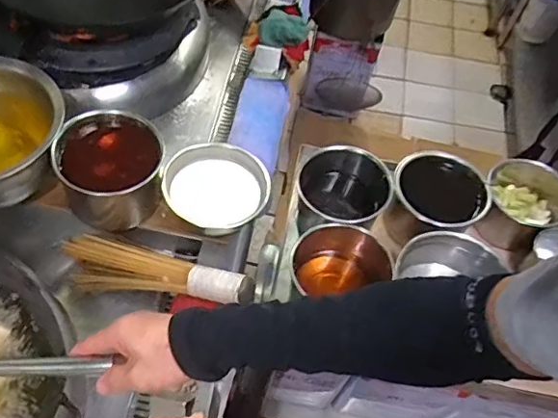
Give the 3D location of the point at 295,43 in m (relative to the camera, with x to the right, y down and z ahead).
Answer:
(0.027, -0.329, 1.119)

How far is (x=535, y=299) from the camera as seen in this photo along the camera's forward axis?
378mm

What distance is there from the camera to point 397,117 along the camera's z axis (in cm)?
211.1

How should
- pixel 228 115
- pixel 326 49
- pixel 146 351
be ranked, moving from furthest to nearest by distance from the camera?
pixel 326 49
pixel 228 115
pixel 146 351

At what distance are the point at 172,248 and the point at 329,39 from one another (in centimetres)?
119.3

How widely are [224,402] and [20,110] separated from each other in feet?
1.888

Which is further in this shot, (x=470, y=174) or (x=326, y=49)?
(x=326, y=49)

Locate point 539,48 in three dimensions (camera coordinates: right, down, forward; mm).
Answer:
(952, -589, 2170)

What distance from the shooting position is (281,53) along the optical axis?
1.092 metres

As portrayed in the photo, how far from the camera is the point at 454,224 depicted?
870 mm

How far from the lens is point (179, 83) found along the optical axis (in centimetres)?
113.7

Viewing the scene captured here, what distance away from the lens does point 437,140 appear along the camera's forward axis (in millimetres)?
2090

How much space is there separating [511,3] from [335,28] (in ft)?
2.827

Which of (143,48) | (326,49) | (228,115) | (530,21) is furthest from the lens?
(530,21)

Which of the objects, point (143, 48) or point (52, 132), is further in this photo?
point (143, 48)

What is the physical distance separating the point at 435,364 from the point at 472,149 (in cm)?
164.8

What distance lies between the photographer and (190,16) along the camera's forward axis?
1139mm

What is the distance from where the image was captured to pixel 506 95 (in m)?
2.203

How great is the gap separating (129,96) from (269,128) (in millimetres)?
288

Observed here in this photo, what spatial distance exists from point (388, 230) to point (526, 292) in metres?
0.606

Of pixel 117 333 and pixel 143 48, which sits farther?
pixel 143 48

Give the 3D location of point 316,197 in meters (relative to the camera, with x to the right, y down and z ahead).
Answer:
(0.066, -0.019, 1.035)

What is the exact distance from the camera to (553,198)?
3.229ft
